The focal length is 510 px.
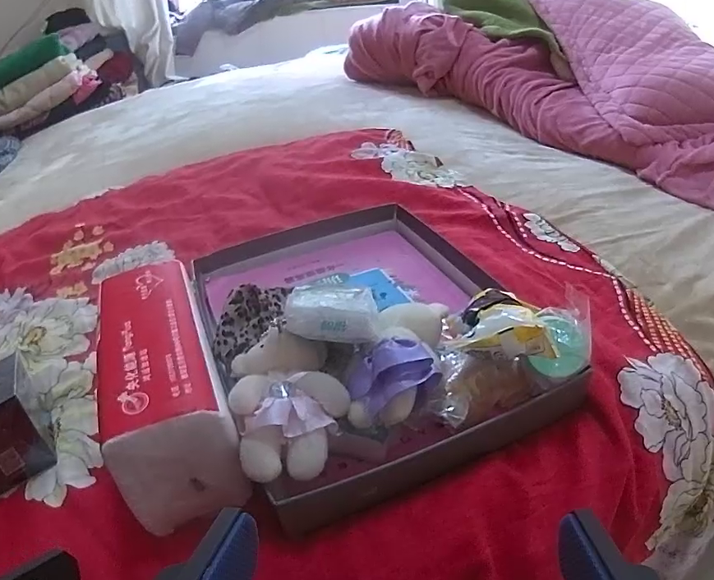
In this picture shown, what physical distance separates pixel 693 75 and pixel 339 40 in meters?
2.61

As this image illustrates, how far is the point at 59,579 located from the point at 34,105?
2.05m

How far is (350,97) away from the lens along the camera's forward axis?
3.814 feet

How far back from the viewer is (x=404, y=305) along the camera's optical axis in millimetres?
327

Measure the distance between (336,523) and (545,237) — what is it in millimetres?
374

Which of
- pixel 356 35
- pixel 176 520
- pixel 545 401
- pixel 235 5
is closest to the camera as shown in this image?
pixel 176 520

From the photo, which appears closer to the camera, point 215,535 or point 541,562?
point 215,535

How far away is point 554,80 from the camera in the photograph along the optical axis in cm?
90.8

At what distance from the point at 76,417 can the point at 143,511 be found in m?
0.15

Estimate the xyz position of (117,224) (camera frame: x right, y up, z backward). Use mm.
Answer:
(-338, 103, -659)

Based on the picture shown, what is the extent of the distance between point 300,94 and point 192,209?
2.268 feet

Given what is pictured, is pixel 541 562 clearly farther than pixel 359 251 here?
No

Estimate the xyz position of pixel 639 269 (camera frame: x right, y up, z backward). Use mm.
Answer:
(281, 30, -455)

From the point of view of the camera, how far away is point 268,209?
63.9 centimetres

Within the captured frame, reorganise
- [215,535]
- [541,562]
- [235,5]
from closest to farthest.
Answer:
[215,535] → [541,562] → [235,5]

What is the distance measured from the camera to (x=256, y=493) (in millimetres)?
294

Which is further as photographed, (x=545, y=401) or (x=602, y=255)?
(x=602, y=255)

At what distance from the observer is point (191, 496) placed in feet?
0.89

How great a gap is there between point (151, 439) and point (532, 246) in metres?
0.40

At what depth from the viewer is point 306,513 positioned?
25.6cm

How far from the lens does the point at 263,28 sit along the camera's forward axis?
2.72 metres

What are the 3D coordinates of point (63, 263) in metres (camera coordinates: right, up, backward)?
(-0.394, 0.052, -0.602)

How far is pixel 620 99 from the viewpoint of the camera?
0.74 meters
